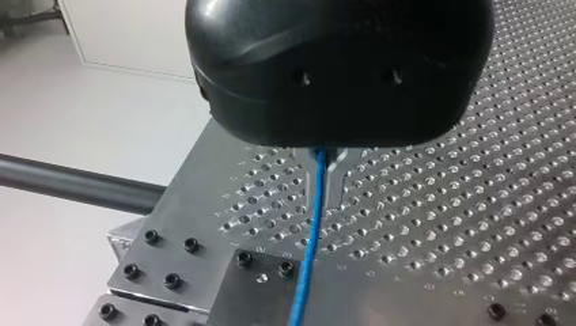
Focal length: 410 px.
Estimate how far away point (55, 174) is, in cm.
38.5
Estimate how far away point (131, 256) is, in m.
0.293
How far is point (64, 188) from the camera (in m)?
0.383
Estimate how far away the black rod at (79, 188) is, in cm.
39.6
